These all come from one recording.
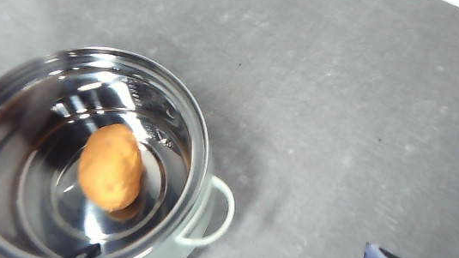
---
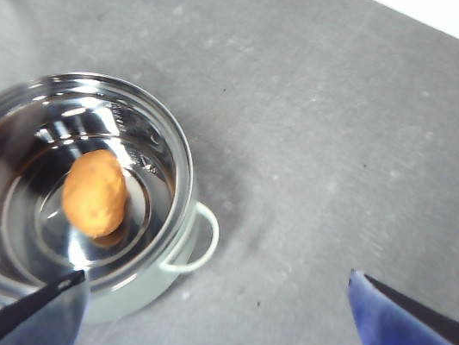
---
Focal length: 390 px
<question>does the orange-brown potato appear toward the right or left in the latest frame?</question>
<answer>left</answer>
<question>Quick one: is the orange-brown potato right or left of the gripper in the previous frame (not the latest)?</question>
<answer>left</answer>
